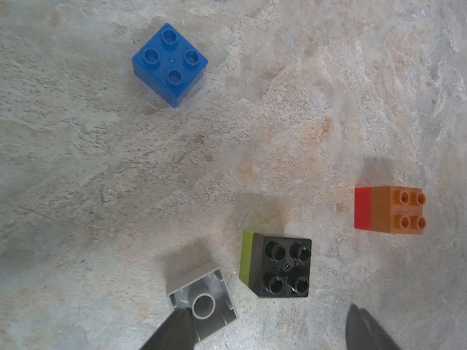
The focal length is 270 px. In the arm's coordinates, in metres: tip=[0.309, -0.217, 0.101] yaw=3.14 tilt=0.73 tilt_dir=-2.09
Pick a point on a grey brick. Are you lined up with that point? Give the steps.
Grey brick: pixel (203, 298)
Spot straight below the gripper: (224, 277)
Gap right in the image ≈ -0.010 m
Gap up in the image ≈ -0.010 m
Image right, in the arm's axes = (cos(yaw), sin(yaw)) = (cos(3.14), sin(3.14)) = (-1.000, 0.002)
Image up, in the arm's axes = (-sin(yaw), cos(yaw)) = (-0.002, -1.000)
Move = gap right · image right + gap up · image up = -0.010 · (-1.000, 0.002) + (-0.010) · (-0.002, -1.000) = (0.010, 0.010) m
New position = tip + move = (0.309, -0.217) + (0.010, 0.010) = (0.319, -0.207) m
Length of the move = √(0.010² + 0.010²) = 0.014 m
Lined up (within 0.02 m)? 0.014 < 0.02, so yes
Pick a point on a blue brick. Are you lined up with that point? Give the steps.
Blue brick: pixel (170, 65)
Spot straight below the gripper: (224, 277)
Gap right in the image ≈ -0.033 m
Gap up in the image ≈ 0.113 m
Image right, in the arm's axes = (cos(yaw), sin(yaw)) = (cos(3.14), sin(3.14)) = (-1.000, 0.002)
Image up, in the arm's axes = (-sin(yaw), cos(yaw)) = (-0.002, -1.000)
Move = gap right · image right + gap up · image up = -0.033 · (-1.000, 0.002) + 0.113 · (-0.002, -1.000) = (0.033, -0.113) m
New position = tip + move = (0.309, -0.217) + (0.033, -0.113) = (0.342, -0.330) m
Length of the move = √(0.033² + (-0.113)²) = 0.118 m
Lined up (within 0.02 m)? 0.118 ≥ 0.02, so no
